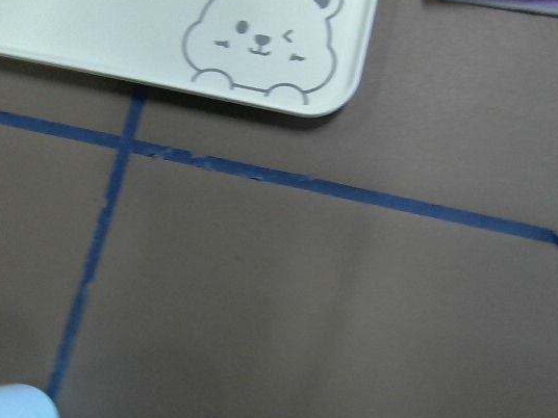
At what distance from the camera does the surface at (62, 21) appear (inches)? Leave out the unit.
14.3
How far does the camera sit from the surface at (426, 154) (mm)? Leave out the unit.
343
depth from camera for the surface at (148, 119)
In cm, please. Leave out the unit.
35.3
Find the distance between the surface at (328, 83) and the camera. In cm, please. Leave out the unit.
35.0
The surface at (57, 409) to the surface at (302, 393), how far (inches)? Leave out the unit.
6.6
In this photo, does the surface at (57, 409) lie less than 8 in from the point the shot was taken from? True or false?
false
